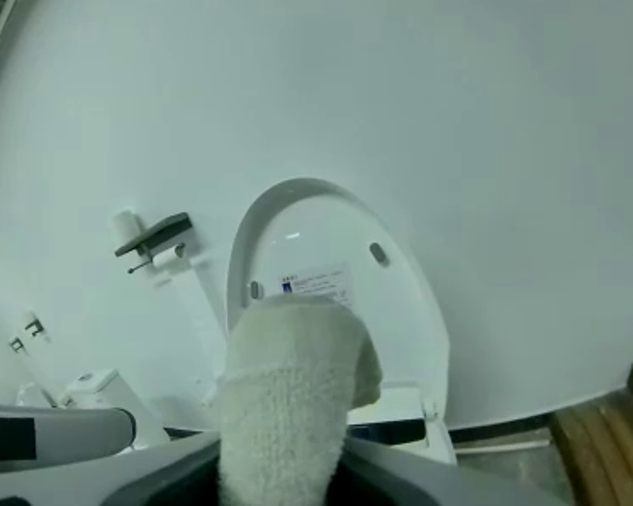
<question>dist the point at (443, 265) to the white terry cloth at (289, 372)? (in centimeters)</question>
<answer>63.4 centimeters.</answer>
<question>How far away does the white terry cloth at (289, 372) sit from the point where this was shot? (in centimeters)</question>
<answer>6.9 centimeters.</answer>
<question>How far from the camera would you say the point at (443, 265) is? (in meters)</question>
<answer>0.616 meters.</answer>
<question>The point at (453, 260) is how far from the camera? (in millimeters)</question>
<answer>608 millimeters.</answer>
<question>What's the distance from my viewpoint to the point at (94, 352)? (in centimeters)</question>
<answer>106.7 centimeters.</answer>
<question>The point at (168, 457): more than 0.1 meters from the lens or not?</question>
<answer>No.</answer>
